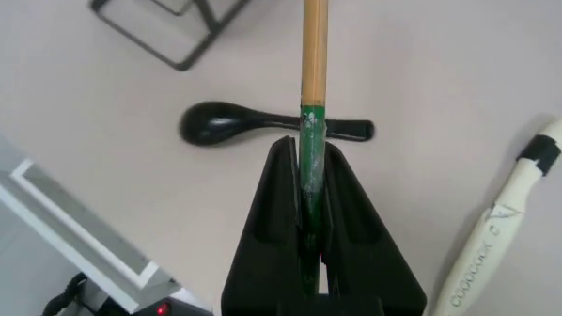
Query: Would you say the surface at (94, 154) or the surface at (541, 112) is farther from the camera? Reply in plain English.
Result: The surface at (541, 112) is further.
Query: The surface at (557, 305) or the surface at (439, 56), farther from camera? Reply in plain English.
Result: I think the surface at (439, 56).
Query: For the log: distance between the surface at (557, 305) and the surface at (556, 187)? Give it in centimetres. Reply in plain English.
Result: Close to 11.2 cm.
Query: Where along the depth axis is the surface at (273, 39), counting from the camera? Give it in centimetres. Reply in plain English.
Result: It's 34.1 cm away.
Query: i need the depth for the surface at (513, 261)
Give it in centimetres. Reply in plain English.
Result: 28.1 cm.
